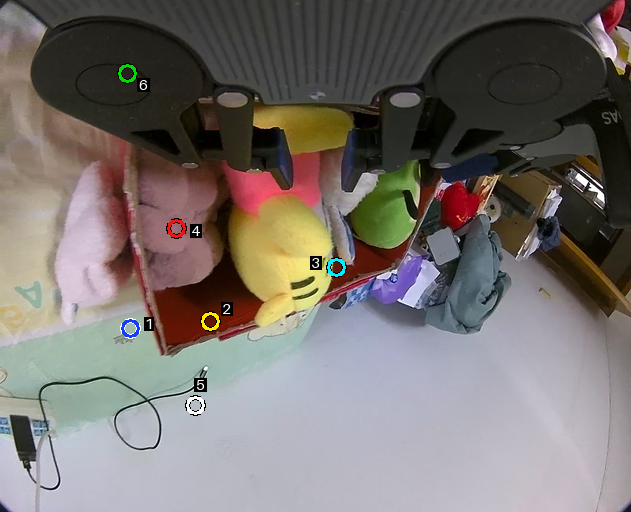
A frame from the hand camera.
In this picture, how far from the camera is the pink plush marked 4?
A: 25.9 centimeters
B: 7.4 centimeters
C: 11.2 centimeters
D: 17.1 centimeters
D
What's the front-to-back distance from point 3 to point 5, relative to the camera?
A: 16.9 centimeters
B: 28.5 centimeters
A
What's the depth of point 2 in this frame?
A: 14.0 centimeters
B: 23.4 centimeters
B
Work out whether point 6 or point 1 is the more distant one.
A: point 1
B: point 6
A
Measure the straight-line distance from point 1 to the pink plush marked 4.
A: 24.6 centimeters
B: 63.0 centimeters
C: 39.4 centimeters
A
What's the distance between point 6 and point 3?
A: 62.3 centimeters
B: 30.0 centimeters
B
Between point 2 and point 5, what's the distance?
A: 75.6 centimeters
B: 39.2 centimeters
B
